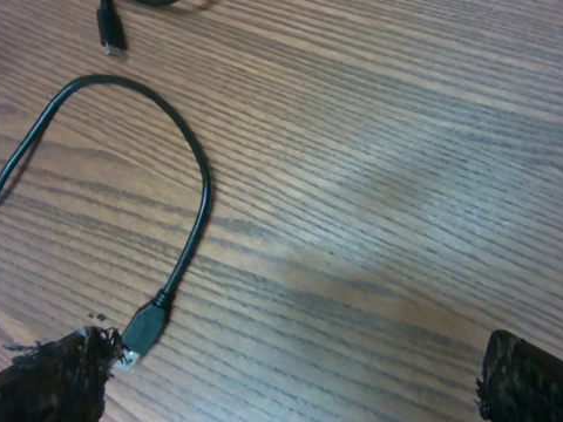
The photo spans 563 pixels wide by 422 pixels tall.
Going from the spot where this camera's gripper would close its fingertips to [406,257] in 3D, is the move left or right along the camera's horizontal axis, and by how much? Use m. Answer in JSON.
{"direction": "right", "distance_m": 0.055}

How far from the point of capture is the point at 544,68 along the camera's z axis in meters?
0.17

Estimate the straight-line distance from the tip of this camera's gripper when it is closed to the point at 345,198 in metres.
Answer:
0.11

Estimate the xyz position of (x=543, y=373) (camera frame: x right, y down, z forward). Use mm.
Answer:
(52, 32, 72)

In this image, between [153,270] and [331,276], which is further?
[153,270]

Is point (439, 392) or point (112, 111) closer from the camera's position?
point (439, 392)

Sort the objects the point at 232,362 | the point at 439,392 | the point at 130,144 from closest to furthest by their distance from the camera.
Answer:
the point at 439,392 → the point at 232,362 → the point at 130,144

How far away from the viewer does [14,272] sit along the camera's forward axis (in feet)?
0.81

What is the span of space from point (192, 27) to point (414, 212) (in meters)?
0.16

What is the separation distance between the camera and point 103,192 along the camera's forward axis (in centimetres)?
23.0

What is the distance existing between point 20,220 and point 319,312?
0.644ft

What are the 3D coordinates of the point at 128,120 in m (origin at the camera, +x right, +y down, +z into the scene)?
(-0.089, -0.053, 0.227)

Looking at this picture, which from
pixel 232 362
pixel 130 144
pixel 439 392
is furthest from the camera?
pixel 130 144

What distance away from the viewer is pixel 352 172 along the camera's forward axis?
0.621 feet

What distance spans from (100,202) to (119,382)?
105mm

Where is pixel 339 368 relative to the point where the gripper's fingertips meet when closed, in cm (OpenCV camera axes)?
(2.4, 4.4, 9.2)

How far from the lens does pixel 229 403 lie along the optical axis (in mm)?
203

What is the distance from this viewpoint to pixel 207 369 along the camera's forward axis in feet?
0.68

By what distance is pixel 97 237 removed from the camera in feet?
0.75

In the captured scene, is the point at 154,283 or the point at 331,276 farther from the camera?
the point at 154,283

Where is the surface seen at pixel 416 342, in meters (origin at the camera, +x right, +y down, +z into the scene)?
(0.065, 0.063, 0.177)

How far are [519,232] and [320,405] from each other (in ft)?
0.41

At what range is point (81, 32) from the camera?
0.24 meters

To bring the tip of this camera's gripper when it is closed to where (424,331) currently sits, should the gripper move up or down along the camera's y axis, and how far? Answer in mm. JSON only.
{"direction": "down", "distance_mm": 23}

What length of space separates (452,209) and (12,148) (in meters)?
0.27

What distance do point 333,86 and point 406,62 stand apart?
0.122 feet

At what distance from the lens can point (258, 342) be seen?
0.20m
